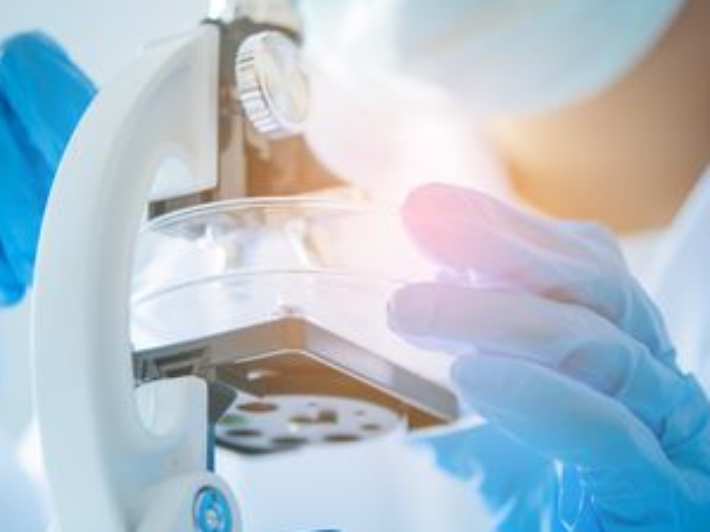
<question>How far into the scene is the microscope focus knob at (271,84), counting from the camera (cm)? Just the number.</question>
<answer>49.1</answer>
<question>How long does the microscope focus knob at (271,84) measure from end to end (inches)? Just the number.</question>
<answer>1.2</answer>
